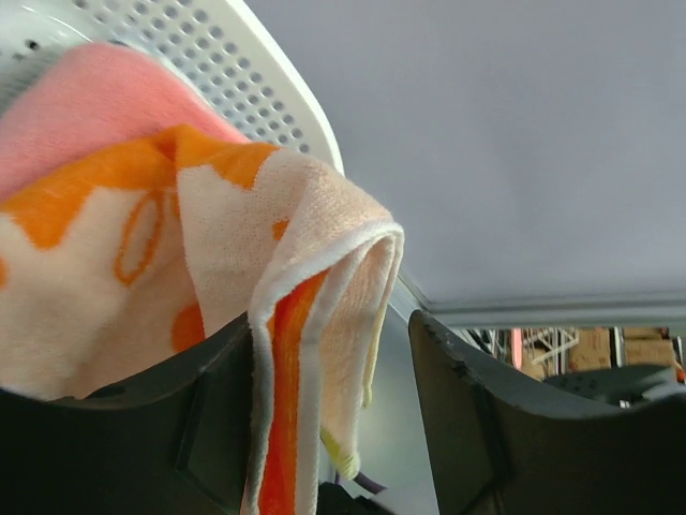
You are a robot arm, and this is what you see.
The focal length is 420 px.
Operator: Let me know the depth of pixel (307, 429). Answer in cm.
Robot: Roughly 11.7 cm from the viewpoint.
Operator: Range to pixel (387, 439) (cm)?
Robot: Estimated at 47.8 cm.
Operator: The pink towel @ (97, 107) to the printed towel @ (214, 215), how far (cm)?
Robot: Somewhere around 6.4 cm.
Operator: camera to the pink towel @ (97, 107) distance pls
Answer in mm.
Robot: Approximately 152 mm.
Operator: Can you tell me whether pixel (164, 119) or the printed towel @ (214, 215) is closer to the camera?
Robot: It looks like the printed towel @ (214, 215) is nearer.
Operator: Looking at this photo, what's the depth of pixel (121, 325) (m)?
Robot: About 0.138 m from the camera.
